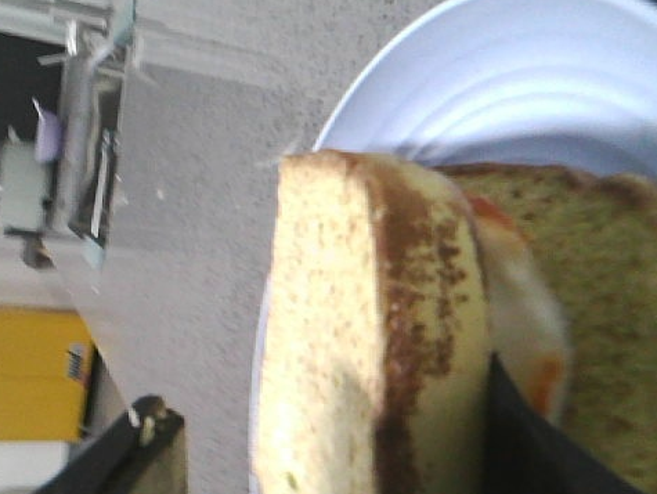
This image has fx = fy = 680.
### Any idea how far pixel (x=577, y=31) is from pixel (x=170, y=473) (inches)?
Somewhere around 5.0 inches.

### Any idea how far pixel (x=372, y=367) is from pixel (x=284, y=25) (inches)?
Somewhere around 12.9 inches.

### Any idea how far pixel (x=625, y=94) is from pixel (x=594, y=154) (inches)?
Somewhere around 1.0 inches.

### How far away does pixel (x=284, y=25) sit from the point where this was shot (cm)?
That's 39.8 centimeters.

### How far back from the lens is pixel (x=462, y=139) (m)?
Approximately 0.223 meters.

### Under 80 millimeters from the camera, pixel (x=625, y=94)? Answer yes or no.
No.

